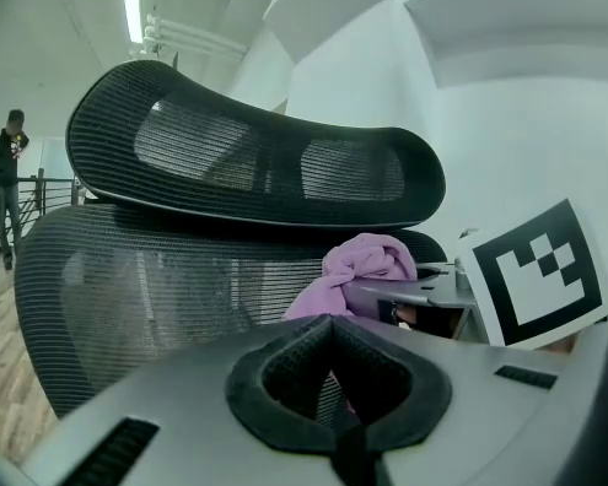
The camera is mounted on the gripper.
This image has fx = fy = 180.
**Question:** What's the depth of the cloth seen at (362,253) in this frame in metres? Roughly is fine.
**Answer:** It's roughly 0.17 m from the lens.

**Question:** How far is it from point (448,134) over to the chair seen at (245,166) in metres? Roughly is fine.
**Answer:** Somewhere around 0.44 m.

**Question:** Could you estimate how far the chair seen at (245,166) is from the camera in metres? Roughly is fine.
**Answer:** Looks like 0.15 m.

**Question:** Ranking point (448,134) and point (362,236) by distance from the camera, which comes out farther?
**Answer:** Probably point (448,134).

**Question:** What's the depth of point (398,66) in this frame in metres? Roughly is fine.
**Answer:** 0.21 m.

